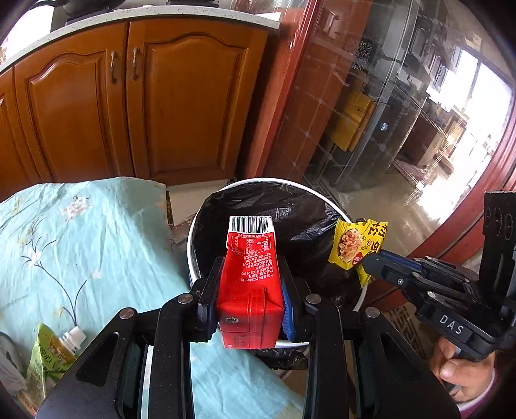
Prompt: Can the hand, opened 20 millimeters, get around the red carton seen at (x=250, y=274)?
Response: No

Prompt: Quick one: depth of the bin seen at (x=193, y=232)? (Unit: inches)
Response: Roughly 7.1 inches from the viewpoint.

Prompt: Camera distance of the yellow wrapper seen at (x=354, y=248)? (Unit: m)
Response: That's 0.159 meters.

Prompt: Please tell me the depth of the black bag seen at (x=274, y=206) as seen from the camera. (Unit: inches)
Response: It's roughly 10.0 inches from the lens.

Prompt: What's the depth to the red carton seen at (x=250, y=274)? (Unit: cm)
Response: Roughly 9.9 centimeters from the viewpoint.

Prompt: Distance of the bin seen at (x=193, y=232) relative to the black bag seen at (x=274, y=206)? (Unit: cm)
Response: Best guess: 11.5 centimeters.

